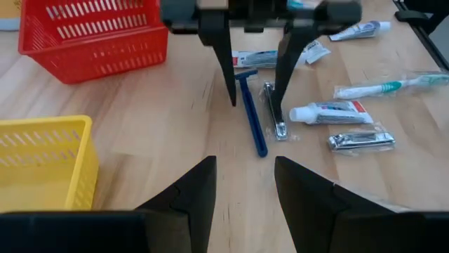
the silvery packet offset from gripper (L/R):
right by 13.4 centimetres
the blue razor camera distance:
26.2 centimetres
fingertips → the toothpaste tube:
17.6 centimetres
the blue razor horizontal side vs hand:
right
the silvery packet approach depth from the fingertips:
12.6 centimetres
